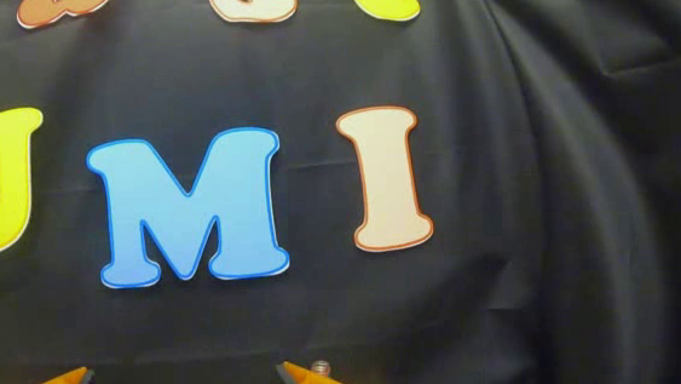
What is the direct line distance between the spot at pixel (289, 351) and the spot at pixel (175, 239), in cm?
33.2 cm.
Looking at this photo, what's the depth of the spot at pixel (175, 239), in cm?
63.0 cm.
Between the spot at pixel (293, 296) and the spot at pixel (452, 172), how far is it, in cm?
43.0 cm.
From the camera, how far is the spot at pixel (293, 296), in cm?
69.5 cm.
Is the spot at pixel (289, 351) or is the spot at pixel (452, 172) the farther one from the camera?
The spot at pixel (452, 172).
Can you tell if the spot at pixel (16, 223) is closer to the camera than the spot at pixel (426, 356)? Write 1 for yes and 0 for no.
1
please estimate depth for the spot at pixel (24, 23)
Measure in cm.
54.9 cm.
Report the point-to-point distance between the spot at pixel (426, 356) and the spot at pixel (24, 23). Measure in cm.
120.1 cm.
